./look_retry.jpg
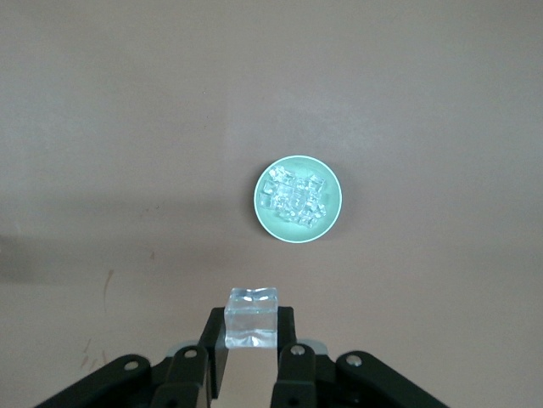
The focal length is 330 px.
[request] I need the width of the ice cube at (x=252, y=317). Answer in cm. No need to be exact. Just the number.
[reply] 2
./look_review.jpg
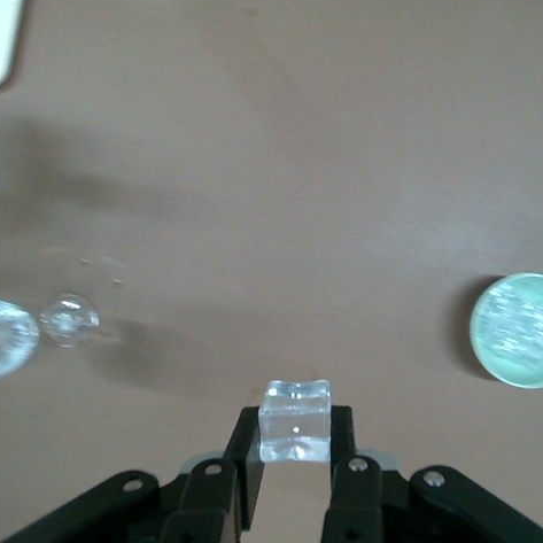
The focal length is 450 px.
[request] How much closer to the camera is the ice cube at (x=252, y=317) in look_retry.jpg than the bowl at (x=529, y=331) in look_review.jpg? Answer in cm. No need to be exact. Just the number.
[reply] 40
